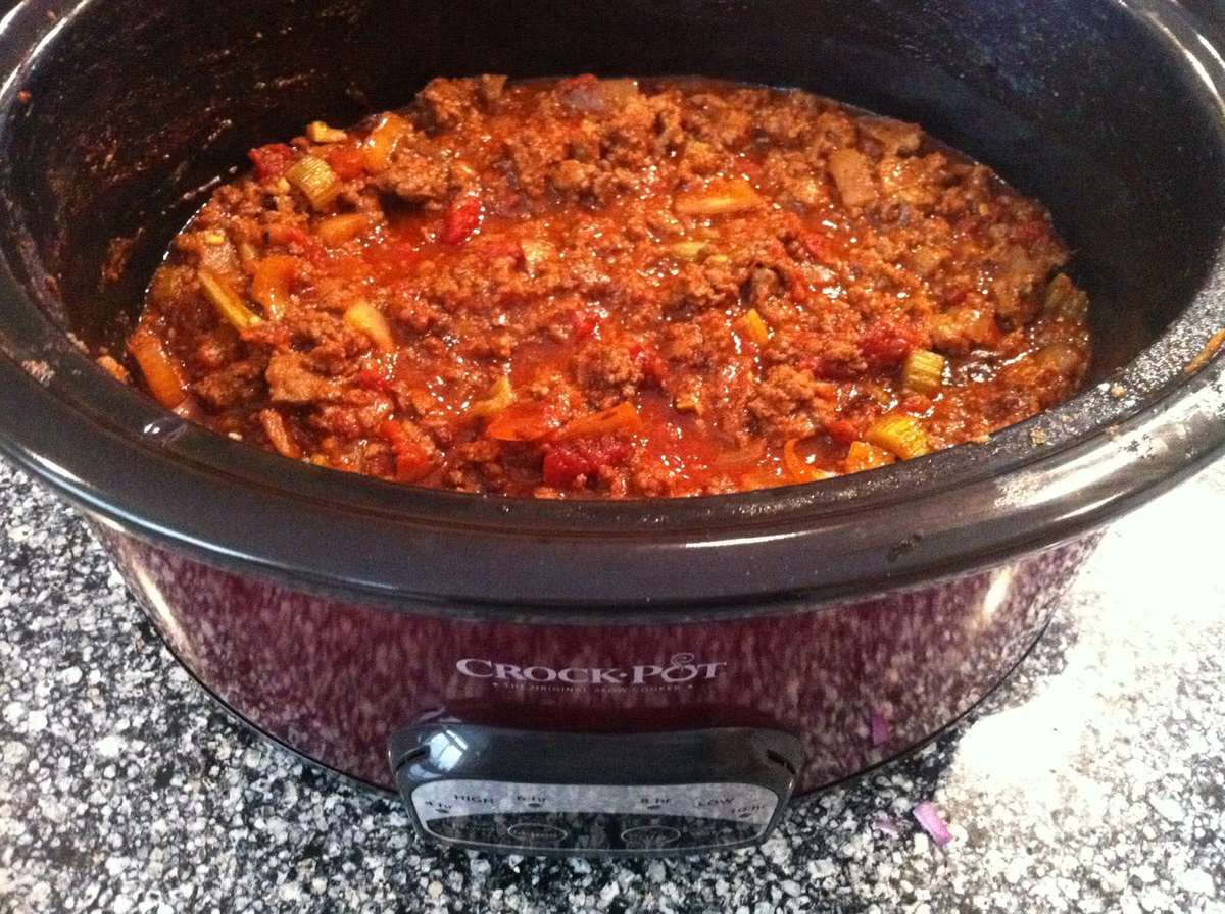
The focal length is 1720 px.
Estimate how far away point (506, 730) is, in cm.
38.3
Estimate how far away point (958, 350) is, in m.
0.518
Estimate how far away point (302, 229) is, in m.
0.550
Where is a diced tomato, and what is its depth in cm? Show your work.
Location: (581, 459)
Edges: (544, 470), (629, 445)
Apparent size = sqrt((629 - 544)^2 + (470 - 445)^2) = 89 px
True size: about 2.4 cm
Distance from the camera = focal length * true size / apparent size = 1720 * 2.4 / 89 = 46.4 cm
